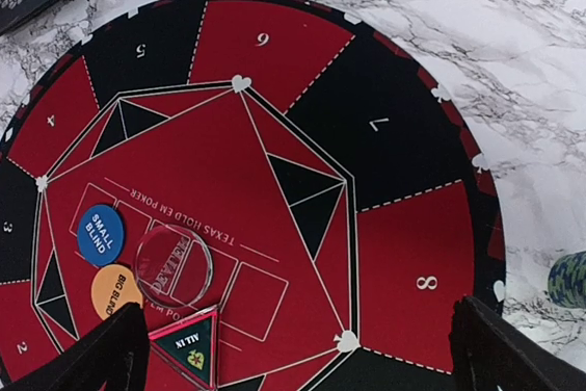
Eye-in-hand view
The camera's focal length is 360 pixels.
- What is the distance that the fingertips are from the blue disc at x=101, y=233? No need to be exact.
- 0.22 meters
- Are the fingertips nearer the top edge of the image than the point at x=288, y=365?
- yes
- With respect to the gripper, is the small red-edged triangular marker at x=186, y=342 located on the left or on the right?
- left
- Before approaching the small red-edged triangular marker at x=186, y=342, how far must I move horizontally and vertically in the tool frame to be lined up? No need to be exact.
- 0.08 meters left, then 0.13 meters down
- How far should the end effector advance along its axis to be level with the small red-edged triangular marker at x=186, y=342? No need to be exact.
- 0.07 meters
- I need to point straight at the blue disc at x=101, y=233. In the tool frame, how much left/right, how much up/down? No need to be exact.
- 0.15 meters left, then 0.08 meters down
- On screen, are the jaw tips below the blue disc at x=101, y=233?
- yes
